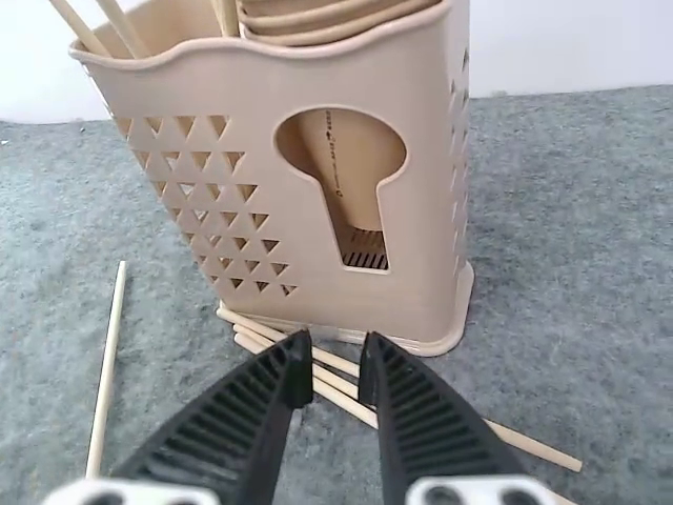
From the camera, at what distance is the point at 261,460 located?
8.8 cm

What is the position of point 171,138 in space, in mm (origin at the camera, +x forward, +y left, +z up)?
(189, 70, 46)

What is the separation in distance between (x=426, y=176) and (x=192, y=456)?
0.386ft

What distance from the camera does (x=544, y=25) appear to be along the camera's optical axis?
1.279 feet

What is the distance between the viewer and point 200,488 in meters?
0.08

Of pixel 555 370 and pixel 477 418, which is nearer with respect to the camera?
pixel 477 418

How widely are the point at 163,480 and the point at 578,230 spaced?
0.25m

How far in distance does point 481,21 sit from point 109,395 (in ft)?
1.27

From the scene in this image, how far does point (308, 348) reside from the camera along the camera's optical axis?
0.405ft

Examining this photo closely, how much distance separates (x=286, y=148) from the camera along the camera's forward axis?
0.18 metres

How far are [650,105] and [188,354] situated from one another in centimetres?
36.5

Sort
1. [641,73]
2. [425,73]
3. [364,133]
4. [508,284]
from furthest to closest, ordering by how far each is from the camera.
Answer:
[641,73] → [508,284] → [364,133] → [425,73]

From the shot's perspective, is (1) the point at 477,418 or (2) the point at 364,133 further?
(2) the point at 364,133

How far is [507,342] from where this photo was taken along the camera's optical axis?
0.22 meters

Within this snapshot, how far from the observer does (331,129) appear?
0.17m

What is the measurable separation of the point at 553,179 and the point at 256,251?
0.659ft

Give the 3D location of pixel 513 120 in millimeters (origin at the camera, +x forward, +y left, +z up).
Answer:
(370, -130, 103)

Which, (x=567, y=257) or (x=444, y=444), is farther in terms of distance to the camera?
(x=567, y=257)

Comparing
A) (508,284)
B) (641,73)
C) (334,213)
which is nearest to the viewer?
(334,213)

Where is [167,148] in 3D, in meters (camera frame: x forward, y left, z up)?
(0.194, 0.073, 0.043)

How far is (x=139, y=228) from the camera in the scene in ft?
1.14

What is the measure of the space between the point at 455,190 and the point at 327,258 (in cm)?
6.2

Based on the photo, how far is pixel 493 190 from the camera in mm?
307
